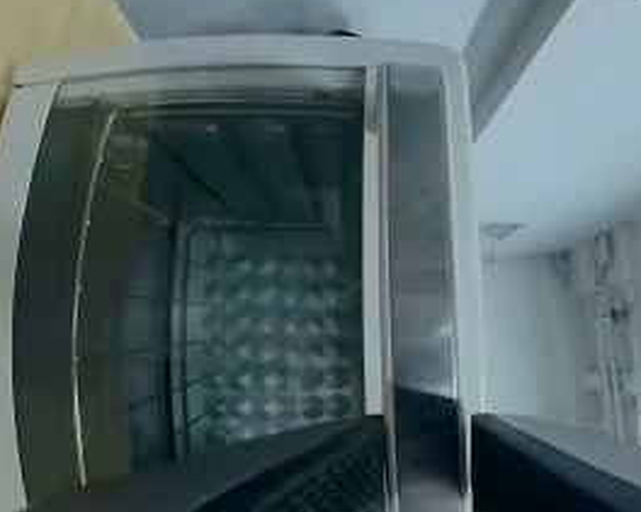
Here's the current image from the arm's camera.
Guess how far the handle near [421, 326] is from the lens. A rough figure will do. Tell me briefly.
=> Somewhere near 12 centimetres.
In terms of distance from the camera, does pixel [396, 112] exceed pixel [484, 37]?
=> Nope
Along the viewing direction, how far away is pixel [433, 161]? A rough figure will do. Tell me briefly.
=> Close to 13 centimetres.
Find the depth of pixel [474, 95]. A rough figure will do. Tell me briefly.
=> Somewhere near 125 centimetres.
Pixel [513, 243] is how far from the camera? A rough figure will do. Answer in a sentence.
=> Its depth is about 259 centimetres.
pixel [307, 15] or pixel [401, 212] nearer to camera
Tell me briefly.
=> Should be pixel [401, 212].
